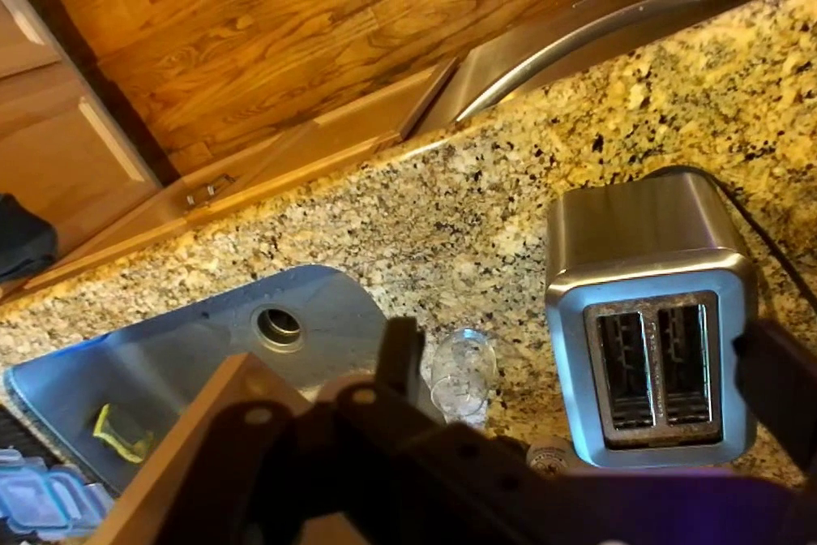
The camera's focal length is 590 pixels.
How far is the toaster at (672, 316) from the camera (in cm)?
51.6
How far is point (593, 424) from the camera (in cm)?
62.4
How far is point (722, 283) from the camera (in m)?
0.511
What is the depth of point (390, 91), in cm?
150.0
